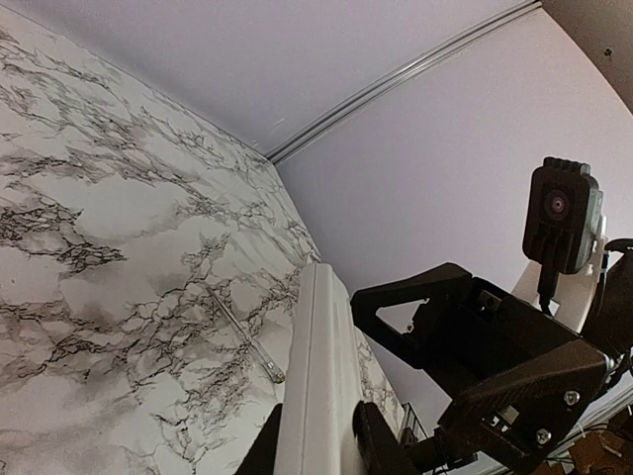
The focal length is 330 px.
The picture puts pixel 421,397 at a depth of 72 cm.
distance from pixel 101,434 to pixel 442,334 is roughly 22 cm
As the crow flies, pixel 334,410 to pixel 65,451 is 17 cm.
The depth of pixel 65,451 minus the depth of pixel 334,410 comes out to 5 cm.
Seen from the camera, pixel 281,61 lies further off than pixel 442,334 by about 41 cm.
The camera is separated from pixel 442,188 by 75 cm.
